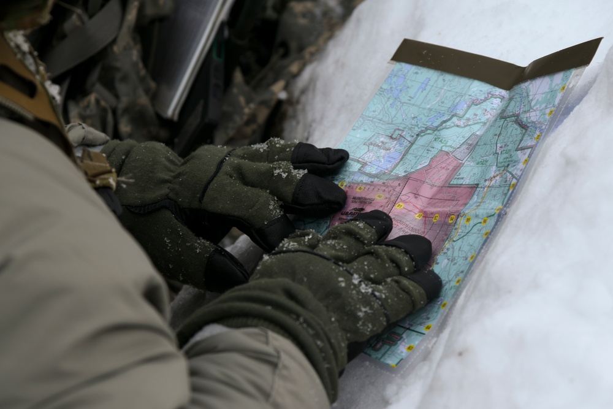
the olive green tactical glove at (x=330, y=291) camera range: 63.8 cm
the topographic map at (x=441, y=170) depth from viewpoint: 79.8 cm
